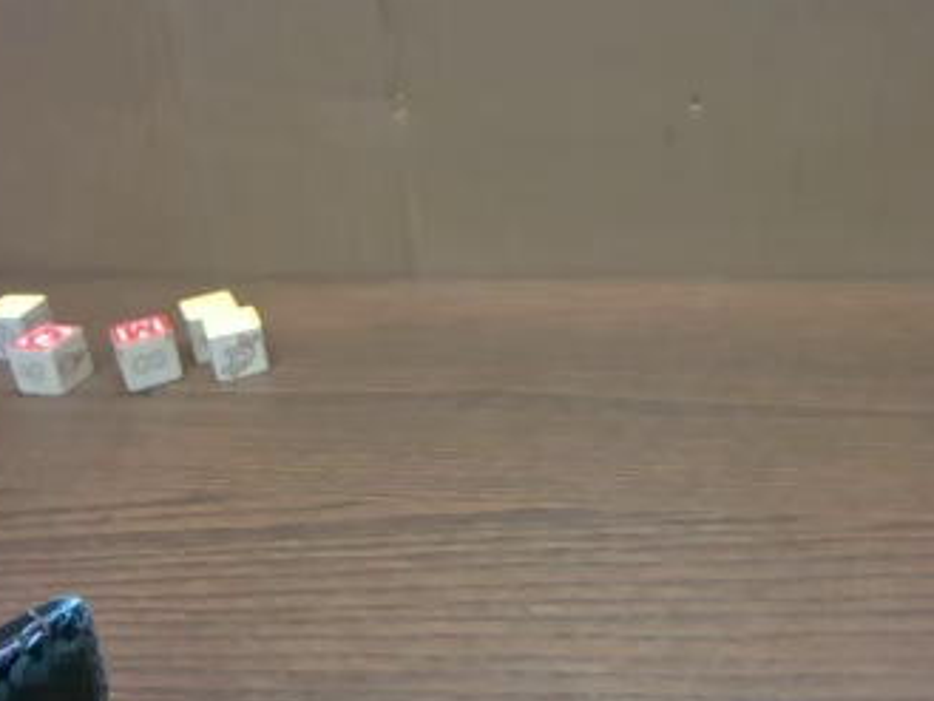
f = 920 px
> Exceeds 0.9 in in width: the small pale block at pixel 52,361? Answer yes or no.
Yes.
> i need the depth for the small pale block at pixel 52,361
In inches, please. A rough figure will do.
20
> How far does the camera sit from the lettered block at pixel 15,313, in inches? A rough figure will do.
22
